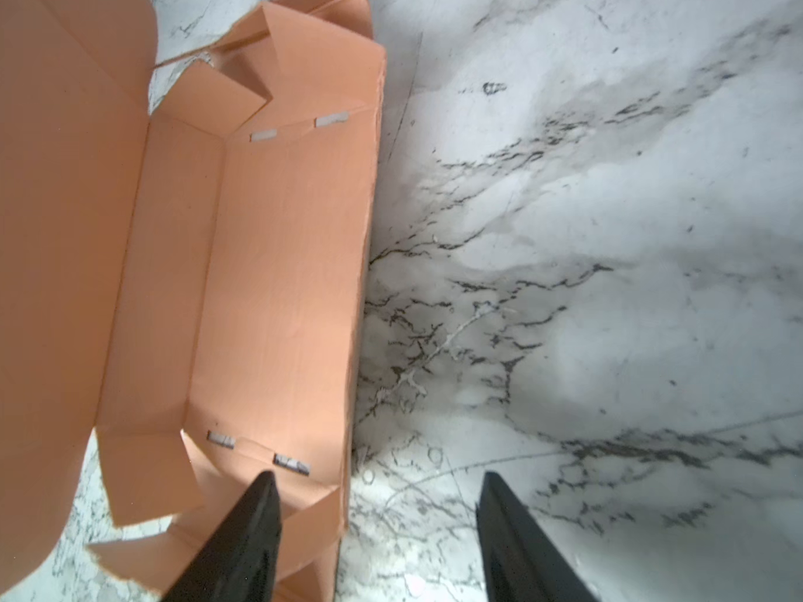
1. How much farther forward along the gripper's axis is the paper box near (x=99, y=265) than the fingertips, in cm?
8.4 cm.
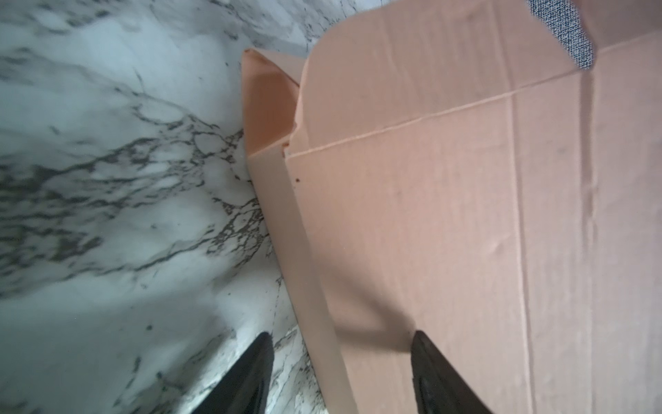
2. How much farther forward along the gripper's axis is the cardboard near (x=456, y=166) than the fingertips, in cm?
1.3 cm.
